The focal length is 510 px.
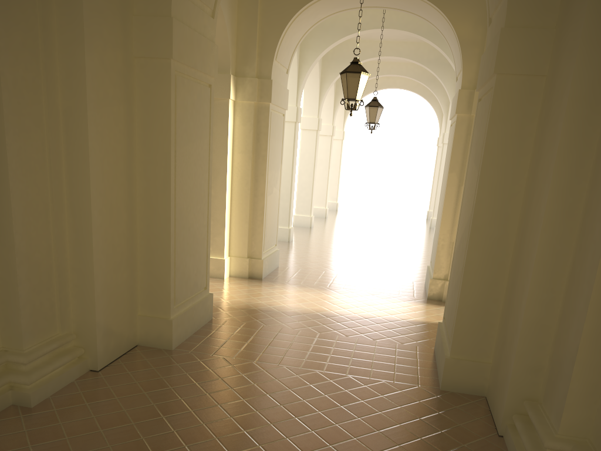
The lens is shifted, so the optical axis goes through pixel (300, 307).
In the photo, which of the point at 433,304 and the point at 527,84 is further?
the point at 433,304

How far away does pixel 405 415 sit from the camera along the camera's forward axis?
5.58m

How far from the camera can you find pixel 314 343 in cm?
751

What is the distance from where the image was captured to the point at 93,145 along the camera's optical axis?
5417 millimetres

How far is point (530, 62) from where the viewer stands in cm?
520

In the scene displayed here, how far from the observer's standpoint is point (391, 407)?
5.74 meters

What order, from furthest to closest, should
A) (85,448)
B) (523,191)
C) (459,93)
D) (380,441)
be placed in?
1. (459,93)
2. (523,191)
3. (380,441)
4. (85,448)

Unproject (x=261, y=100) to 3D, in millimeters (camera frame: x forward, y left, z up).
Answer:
(10159, 771, 4086)

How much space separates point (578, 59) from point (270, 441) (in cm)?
428

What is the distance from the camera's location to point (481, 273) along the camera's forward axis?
587cm

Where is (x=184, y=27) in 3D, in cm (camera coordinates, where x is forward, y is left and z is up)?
(608, 137, 331)

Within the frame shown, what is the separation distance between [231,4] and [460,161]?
16.8 feet

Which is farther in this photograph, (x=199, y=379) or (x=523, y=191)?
(x=199, y=379)

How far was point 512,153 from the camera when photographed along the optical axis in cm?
548

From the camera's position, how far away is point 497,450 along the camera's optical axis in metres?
5.03

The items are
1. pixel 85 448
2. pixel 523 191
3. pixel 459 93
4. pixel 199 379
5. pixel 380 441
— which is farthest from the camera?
pixel 459 93

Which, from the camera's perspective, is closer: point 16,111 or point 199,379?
point 16,111

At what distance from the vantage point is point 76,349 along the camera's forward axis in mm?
5918

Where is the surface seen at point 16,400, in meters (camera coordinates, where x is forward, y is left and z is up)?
(5.16, 2.85, -0.93)

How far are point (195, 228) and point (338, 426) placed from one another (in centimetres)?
361

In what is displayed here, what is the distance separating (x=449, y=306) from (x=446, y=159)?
16.3 ft

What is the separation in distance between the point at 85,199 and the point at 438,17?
25.3 feet

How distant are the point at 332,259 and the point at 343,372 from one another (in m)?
7.67
